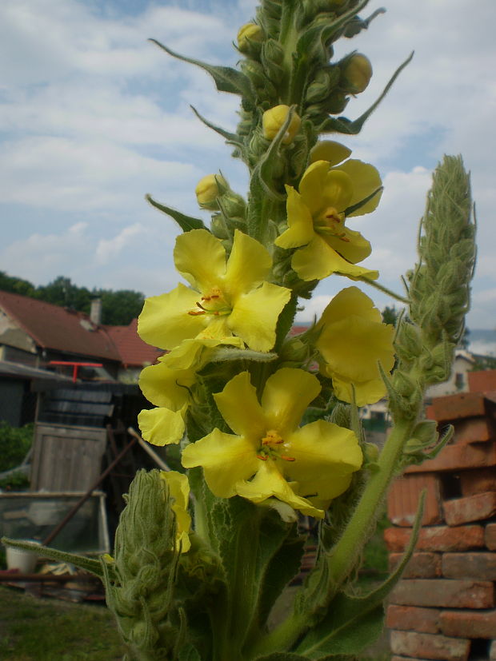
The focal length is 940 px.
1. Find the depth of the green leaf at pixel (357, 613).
0.253 m
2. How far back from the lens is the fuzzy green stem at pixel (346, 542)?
0.253 m
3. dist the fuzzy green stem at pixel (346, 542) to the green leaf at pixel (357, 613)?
0.019 m
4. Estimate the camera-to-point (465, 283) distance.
0.251 m
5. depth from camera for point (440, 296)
0.250 m
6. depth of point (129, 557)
0.245 m
